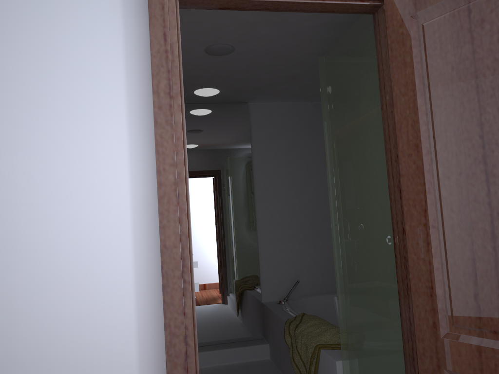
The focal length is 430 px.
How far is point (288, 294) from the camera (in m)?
3.80
